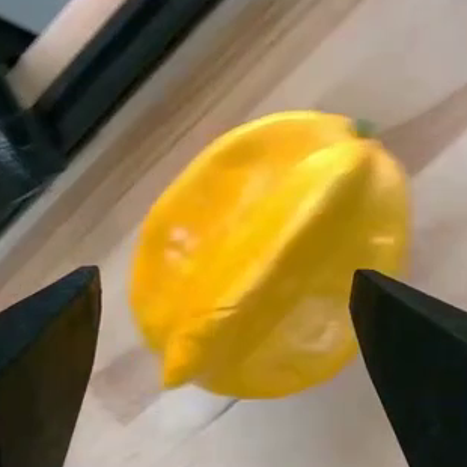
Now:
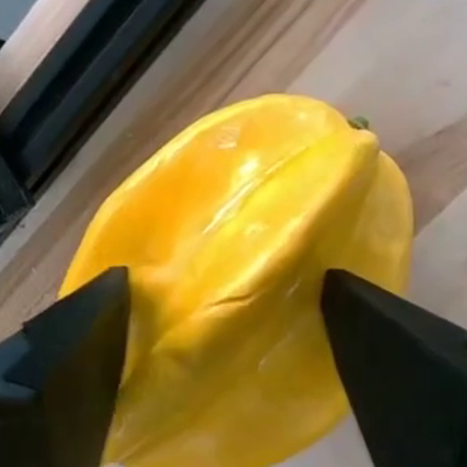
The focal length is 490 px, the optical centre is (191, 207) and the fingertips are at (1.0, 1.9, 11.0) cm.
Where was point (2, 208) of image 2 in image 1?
[38, 171]
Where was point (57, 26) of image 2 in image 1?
[89, 26]
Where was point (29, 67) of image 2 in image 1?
[65, 58]
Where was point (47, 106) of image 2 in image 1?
[81, 89]
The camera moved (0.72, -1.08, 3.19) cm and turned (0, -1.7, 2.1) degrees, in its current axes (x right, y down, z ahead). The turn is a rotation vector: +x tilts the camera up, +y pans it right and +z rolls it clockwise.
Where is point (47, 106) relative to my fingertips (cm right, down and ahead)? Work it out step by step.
In image 1: (81, 89)
Lens distortion: small
Without the rotation = (81, 89) rotated by (0, 1.7, -2.1) degrees = (92, 94)
Shift in x = 92 - 47 = 45 px
Pixels from centre = 92 - 191 = -99 px
Depth = (focal length * move right - pixels from centre * move ahead) / shift = (490 * 0.72 - (-99) * 3.19) / 45 = (352.8 - (-315.81)) / 45 = 668.61 / 45 = 14.9 cm
Right of the camera = (x - centre x) * depth / focal length = (47 - 191) * 14.9 / 490 = -4.4 cm
Down from the camera = (y - centre y) * depth / focal length = (106 - 207) * 14.9 / 490 = -3.1 cm
Offset = (right, down, depth) - fingertips = (-4.4, -3.1, 14.9) - (1.0, 1.9, 11.0) = (-5.4, -5.0, 3.9) cm
Between the fingers? no
